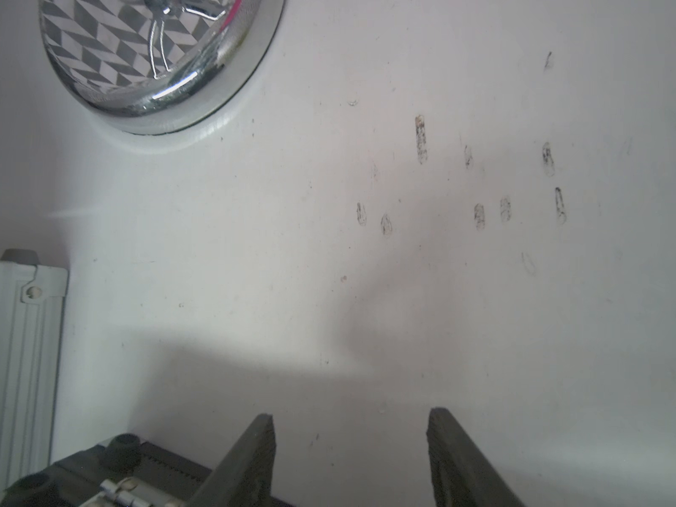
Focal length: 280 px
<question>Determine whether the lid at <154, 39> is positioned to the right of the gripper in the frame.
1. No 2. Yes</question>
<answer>1.</answer>
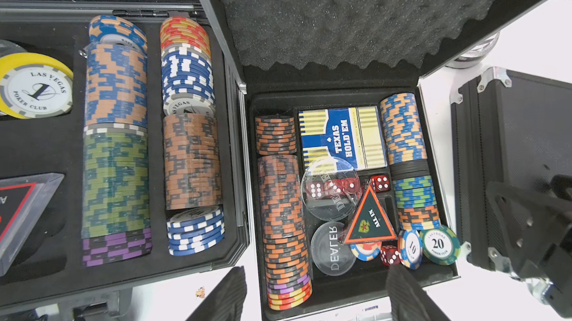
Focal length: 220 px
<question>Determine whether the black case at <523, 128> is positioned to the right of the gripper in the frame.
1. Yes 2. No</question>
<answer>1.</answer>
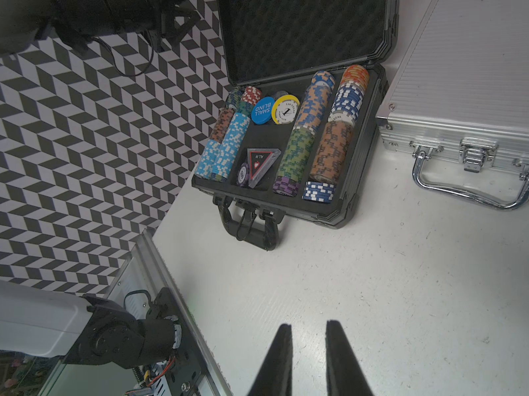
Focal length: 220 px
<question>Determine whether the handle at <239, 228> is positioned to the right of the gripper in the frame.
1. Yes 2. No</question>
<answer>2.</answer>
